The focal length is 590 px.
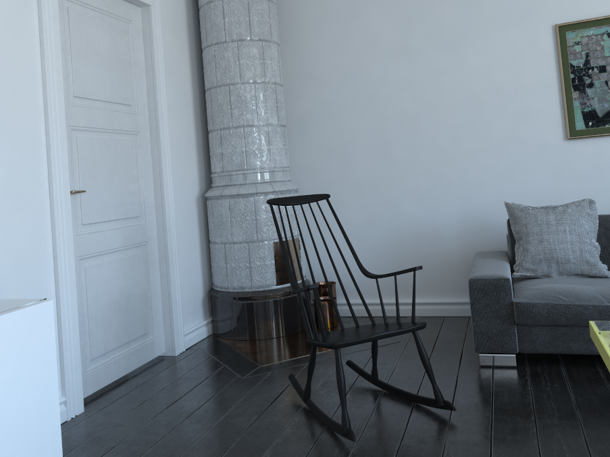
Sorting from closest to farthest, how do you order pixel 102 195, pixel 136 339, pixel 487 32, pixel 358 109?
1. pixel 102 195
2. pixel 136 339
3. pixel 487 32
4. pixel 358 109

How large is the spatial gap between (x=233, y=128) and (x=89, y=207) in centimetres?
128

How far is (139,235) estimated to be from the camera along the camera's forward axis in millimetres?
3803

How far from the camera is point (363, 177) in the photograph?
4616 mm

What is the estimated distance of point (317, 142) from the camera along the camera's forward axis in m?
4.70

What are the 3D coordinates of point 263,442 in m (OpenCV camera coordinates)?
(-0.18, 0.89, 2.65)

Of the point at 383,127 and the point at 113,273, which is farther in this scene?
the point at 383,127

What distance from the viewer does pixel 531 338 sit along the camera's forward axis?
3265mm

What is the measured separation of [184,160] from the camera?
4.27 m

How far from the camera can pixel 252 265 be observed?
13.9 ft

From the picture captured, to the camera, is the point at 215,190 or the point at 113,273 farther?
the point at 215,190

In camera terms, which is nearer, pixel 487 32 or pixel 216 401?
pixel 216 401

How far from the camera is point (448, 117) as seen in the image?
14.3 ft

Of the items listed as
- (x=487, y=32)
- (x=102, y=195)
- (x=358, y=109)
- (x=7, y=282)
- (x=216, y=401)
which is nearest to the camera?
(x=7, y=282)

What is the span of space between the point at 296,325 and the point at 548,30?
9.01 ft

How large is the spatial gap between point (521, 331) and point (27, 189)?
103 inches

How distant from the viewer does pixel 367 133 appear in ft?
15.0

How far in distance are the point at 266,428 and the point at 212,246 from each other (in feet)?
6.16

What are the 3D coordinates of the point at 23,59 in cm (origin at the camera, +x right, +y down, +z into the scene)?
(-138, -83, 280)

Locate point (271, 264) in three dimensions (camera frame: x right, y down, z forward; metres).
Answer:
(-0.24, 0.25, 4.28)

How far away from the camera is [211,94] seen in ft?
14.1

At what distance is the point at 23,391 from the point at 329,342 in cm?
119

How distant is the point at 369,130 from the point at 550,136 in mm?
1284
